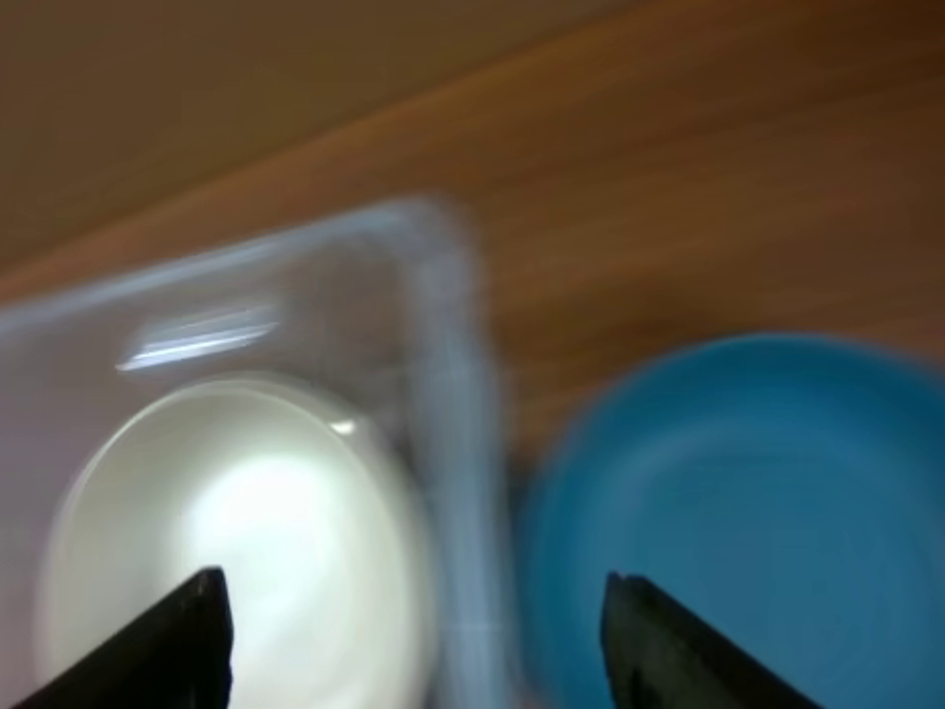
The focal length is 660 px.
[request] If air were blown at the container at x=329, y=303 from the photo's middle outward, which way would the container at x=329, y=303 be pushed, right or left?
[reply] left
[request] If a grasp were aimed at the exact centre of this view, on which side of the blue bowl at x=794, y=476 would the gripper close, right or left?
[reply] left
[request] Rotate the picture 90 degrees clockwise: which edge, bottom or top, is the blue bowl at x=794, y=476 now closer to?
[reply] bottom
